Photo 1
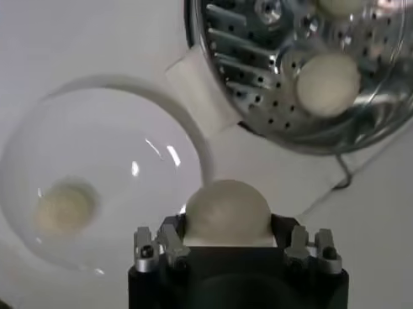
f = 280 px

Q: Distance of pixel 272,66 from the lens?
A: 33.2 centimeters.
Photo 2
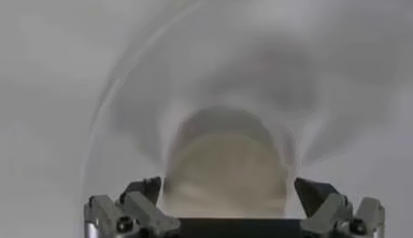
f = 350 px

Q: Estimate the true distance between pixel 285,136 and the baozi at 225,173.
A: 5.0 centimeters.
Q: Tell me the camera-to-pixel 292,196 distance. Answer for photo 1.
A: 54.9 centimeters.
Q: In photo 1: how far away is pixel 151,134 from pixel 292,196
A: 30.4 centimeters.
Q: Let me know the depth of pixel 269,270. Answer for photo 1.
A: 14.5 centimeters.
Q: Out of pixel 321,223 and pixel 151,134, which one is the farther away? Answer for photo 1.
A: Pixel 321,223.
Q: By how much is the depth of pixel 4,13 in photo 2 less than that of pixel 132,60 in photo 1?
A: 18.3 centimeters.
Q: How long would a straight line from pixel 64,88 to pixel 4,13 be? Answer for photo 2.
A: 7.0 centimeters.
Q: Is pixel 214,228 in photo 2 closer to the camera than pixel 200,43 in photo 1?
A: Yes.
